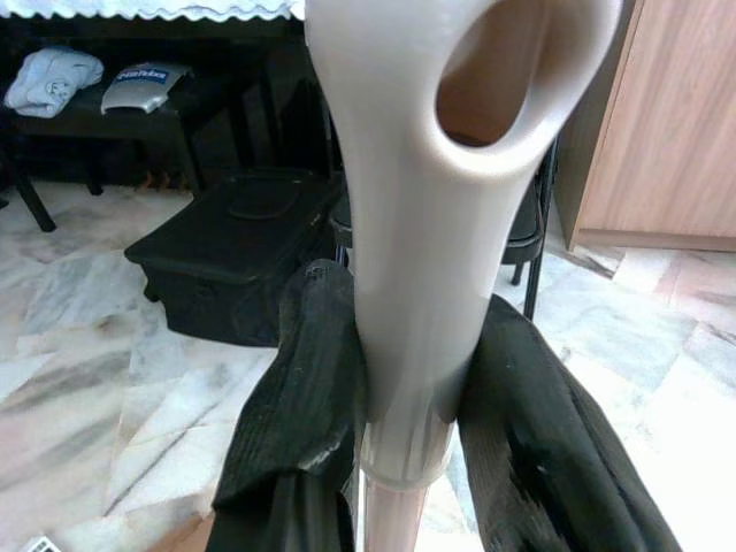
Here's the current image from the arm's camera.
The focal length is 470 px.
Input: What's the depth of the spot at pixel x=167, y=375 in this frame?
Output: 1043mm
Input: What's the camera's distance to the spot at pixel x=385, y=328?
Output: 70mm
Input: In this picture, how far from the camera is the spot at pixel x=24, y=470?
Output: 884mm
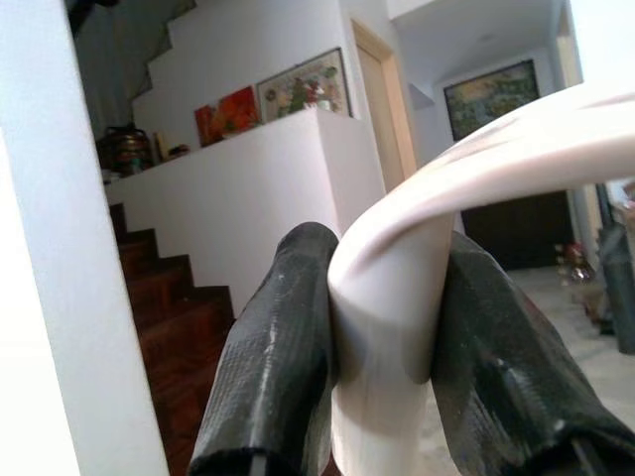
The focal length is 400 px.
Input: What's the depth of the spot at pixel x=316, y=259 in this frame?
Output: 73mm
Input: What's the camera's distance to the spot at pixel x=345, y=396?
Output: 78mm
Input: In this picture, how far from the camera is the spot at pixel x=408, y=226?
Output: 56mm
